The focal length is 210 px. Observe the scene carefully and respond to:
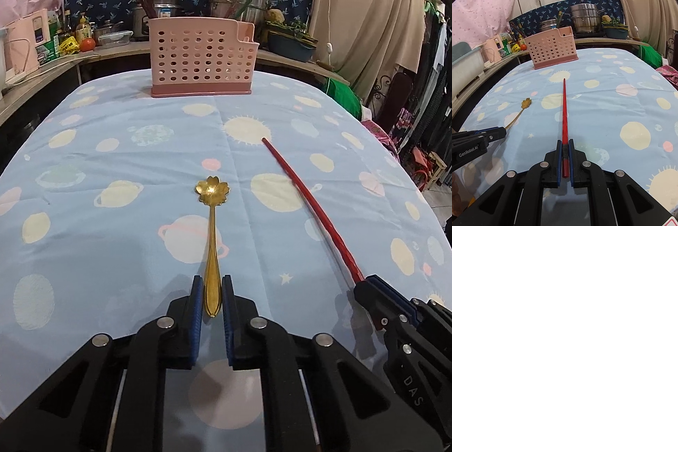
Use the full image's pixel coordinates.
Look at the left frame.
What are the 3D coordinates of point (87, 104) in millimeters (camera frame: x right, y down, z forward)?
(-247, -222, 281)

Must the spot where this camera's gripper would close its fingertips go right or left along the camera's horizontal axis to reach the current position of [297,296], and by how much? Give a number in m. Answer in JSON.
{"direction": "right", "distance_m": 0.061}

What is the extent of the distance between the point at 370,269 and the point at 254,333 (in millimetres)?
149

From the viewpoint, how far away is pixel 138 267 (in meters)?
0.14

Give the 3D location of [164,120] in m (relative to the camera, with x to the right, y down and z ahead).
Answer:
(-0.080, -0.142, 0.253)

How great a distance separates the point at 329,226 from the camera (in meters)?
0.18

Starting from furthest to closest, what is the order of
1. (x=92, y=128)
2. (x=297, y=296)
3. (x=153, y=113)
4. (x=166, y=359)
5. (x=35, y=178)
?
1. (x=153, y=113)
2. (x=92, y=128)
3. (x=35, y=178)
4. (x=297, y=296)
5. (x=166, y=359)

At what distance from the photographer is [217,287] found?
0.14 metres

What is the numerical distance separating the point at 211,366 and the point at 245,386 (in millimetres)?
25

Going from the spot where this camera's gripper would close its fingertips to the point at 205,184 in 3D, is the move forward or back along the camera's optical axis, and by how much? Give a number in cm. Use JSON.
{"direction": "forward", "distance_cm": 5.3}

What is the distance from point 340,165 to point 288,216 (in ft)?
0.45

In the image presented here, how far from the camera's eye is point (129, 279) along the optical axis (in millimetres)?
132

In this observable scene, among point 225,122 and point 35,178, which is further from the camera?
point 225,122

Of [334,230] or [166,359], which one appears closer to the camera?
[166,359]

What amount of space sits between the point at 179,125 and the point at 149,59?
610mm

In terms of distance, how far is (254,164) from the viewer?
219mm

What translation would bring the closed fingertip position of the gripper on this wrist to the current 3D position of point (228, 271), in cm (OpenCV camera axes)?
(1.1, -0.3, 1.6)

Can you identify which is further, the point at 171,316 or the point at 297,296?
the point at 297,296

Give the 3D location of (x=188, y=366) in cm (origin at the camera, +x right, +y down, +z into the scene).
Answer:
(-1.3, 5.3, 6.7)

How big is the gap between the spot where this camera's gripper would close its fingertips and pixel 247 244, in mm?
45

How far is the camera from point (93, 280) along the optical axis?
126 mm

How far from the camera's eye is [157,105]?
28.0 cm

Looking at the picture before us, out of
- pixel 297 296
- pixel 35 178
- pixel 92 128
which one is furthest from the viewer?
pixel 92 128

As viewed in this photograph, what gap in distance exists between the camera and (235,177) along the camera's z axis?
202 mm

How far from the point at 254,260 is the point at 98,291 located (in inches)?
4.49

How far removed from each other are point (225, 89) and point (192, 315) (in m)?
0.37

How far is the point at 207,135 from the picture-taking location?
240 millimetres
